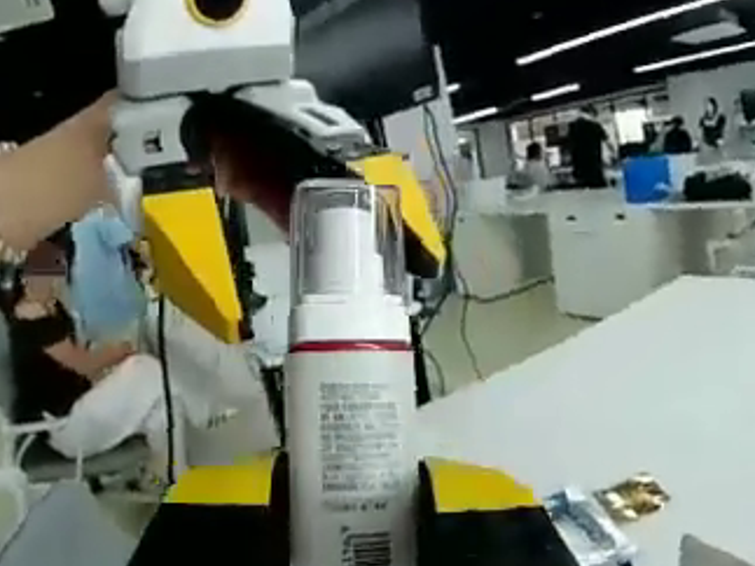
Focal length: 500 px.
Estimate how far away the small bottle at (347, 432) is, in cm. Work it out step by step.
Actual size: about 2.6 cm
Edge pixels: (288, 433), (408, 431)
Apparent size = sqrt((408 - 288)^2 + (433 - 431)^2) = 120 px
Distance from the camera = focal length * actual size / apparent size = 500 * 2.6 / 120 = 10.8 cm
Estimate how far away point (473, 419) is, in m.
0.639
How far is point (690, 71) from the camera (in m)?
4.586
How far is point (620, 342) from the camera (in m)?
0.771
